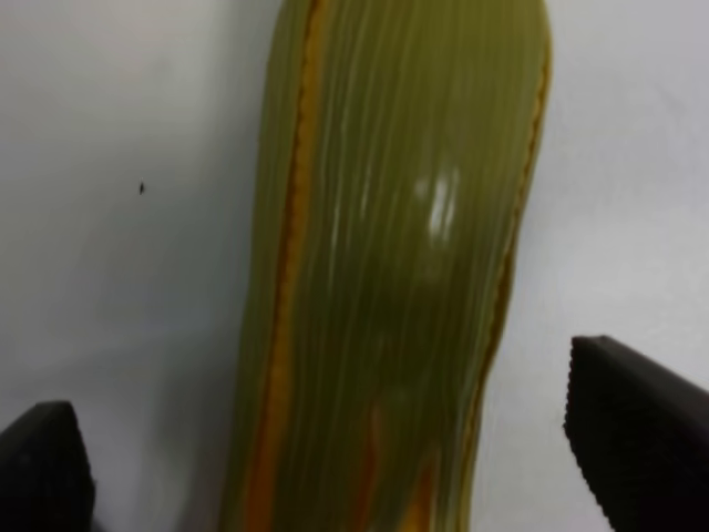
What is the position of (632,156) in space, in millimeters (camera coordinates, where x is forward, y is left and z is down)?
(148, -60, -24)

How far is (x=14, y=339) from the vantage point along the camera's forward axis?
152 millimetres

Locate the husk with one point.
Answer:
(399, 255)

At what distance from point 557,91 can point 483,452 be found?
0.084m

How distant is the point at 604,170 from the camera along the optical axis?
149 mm

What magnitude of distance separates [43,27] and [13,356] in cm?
7.2

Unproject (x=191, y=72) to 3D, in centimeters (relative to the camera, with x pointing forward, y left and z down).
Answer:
(14.3, 3.5, -4.1)

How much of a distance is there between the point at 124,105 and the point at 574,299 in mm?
108

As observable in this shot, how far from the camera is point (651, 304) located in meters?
0.154

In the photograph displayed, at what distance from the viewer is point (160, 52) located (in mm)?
142

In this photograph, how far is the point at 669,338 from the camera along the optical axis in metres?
0.155

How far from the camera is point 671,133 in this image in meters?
0.148

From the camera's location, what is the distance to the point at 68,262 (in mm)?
149

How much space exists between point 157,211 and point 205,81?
0.097 feet

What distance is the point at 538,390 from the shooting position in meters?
0.158
